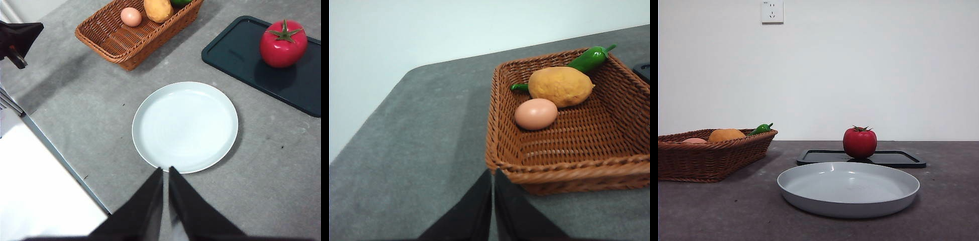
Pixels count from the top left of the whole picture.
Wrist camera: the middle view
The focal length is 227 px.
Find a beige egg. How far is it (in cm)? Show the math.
Location: (535, 113)
Edges: (515, 120), (557, 108)
Apparent span = √((557 − 515)² + (120 − 108)²) = 44 px
True span ≈ 5.9 cm
Distance from the camera = focal length × true span ÷ apparent span = 227 × 5.9 ÷ 44 = 30.4 cm
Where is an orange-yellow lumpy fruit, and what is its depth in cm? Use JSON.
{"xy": [561, 87], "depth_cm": 32.3}
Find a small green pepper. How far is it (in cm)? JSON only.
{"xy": [588, 59], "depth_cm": 36.4}
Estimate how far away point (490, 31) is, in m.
0.68
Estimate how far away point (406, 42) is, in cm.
69.0
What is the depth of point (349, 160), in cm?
36.5
